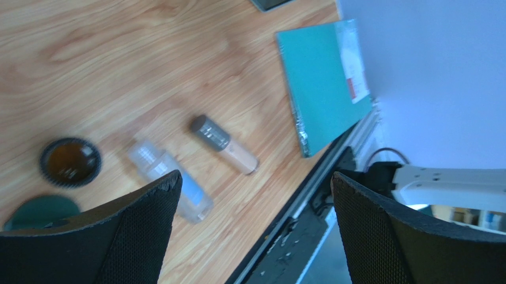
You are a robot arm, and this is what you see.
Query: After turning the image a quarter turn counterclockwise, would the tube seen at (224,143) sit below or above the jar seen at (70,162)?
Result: above
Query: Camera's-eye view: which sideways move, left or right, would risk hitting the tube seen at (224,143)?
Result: left
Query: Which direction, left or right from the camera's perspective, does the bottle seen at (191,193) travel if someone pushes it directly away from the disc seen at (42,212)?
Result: right
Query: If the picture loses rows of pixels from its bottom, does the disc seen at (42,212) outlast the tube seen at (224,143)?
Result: no
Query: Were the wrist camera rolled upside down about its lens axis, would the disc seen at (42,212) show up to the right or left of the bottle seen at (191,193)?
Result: right
